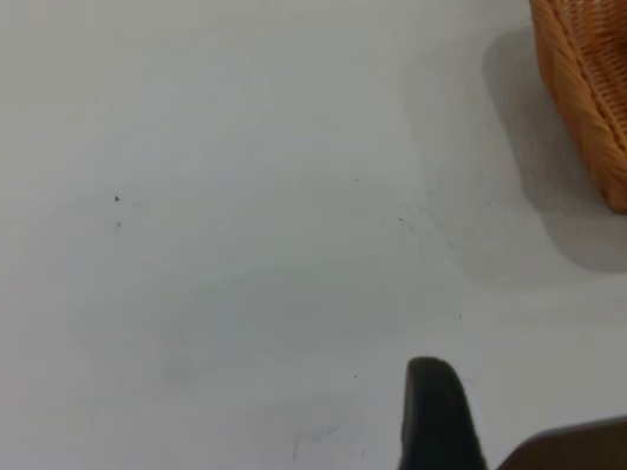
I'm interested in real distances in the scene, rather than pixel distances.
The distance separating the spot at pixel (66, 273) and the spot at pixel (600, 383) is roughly 0.32 m.
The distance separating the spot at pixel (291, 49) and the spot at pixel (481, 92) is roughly 0.14 m.
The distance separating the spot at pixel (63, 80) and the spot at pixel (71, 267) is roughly 0.16 m.
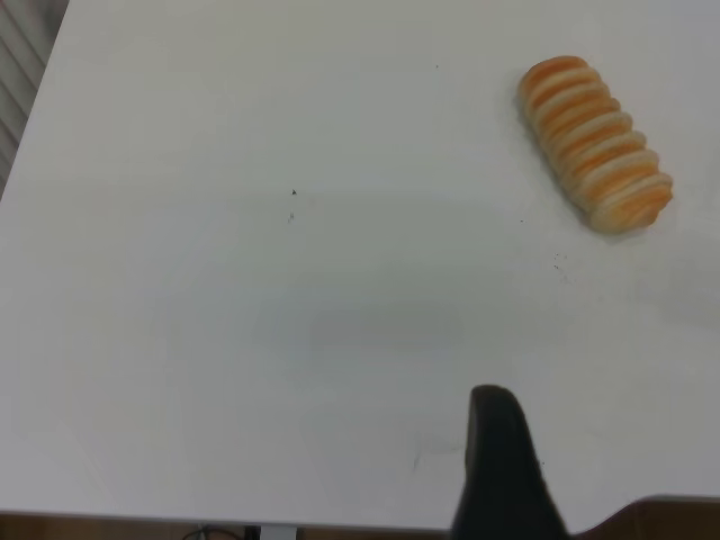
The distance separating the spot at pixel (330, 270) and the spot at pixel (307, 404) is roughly 0.09 m.
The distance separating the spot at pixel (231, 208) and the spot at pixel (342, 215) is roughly 0.08 m.
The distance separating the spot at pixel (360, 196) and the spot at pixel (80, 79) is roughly 0.25 m.
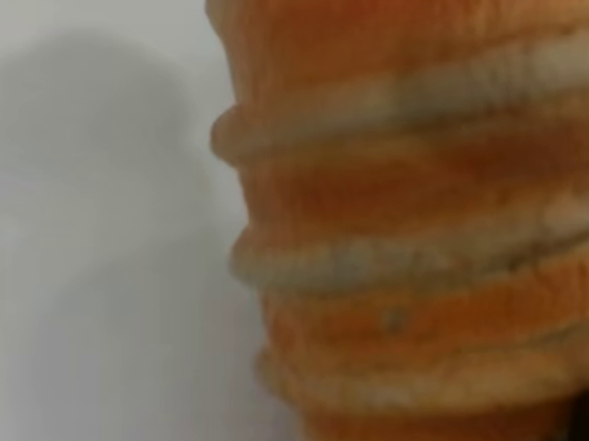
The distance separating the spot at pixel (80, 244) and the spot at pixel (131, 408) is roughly 0.04 m.
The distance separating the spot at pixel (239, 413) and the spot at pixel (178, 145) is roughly 0.07 m.
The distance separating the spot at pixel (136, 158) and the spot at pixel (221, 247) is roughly 0.03 m.
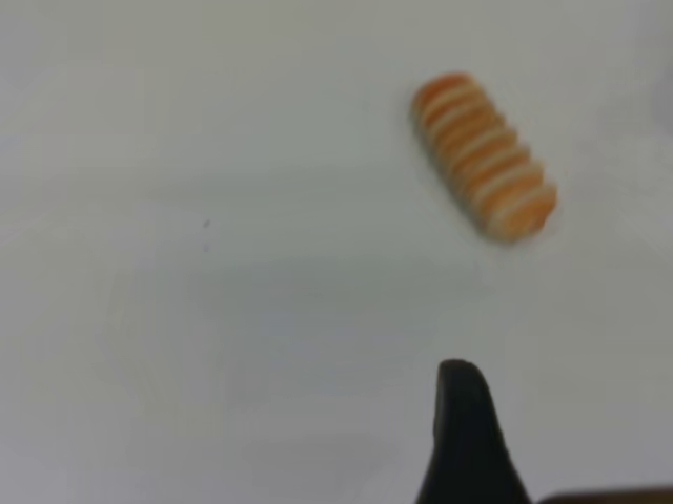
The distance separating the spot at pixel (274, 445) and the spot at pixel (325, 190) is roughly 0.19 m.
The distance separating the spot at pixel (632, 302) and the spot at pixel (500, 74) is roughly 0.22 m.
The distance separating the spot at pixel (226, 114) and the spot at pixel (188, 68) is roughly 0.06 m.
